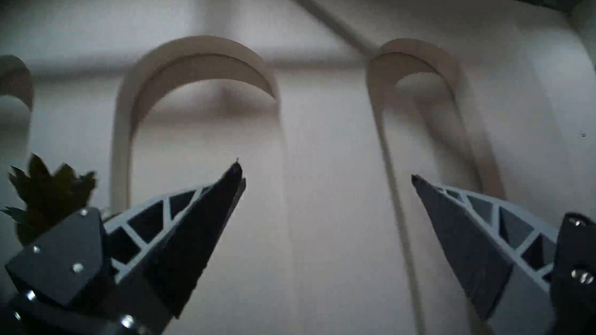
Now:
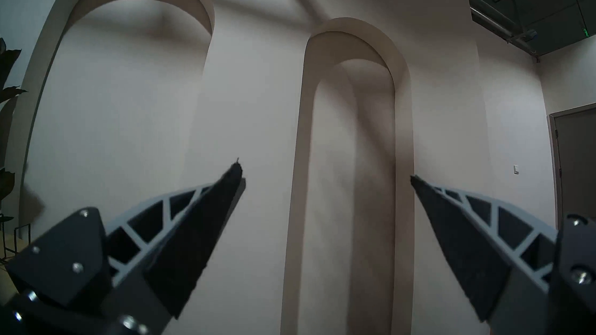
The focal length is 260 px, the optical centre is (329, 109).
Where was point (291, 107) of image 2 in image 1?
[372, 146]
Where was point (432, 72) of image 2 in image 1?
[485, 66]
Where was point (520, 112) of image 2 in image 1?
[570, 73]
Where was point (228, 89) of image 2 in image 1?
[312, 147]
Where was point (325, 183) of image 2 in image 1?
[418, 206]
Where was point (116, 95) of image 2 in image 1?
[207, 181]
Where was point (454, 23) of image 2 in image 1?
[488, 9]
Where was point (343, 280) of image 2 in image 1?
[458, 291]
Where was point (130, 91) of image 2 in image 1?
[219, 173]
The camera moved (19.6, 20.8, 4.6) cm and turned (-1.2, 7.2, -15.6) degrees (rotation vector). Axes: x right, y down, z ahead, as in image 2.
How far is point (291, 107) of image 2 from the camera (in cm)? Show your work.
Same point in image 1: (372, 146)
Lens distortion: small
With the camera's turn undone = (372, 146) rotated by (1.2, -7.2, 15.6) degrees = (329, 146)
Shift in y = 146 - 107 = 39 px
Pixels from centre = 146 - 109 = 37 px
Depth = (focal length · move down - pixels from centre · move ahead) / shift = (260 · 20.8 - 37 · 4.6) / 39 = (5408 - 170.2) / 39 = 5237.8 / 39 = 134.3 cm
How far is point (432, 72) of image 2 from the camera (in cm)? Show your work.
Same point in image 1: (485, 66)
Lens distortion: too large to triangulate
Depth by eye ≈ 192.3 cm
